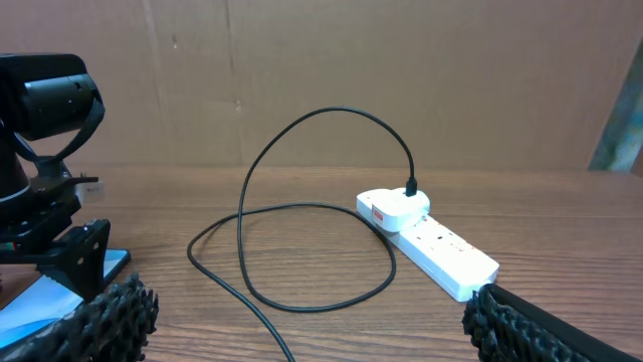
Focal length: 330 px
What side-to-side motion aligns the claw with the phone located at (41, 296)? -> left 28.3 centimetres
In order to align with the socket located at (441, 250), should the arm translate left or right? -> right
Is the gripper going to be short of the phone located at (41, 296) even after moving 30 centimetres in the direction it points? -> no
Still short of the socket located at (441, 250) after the jaws advance 31 centimetres straight ahead? -> no
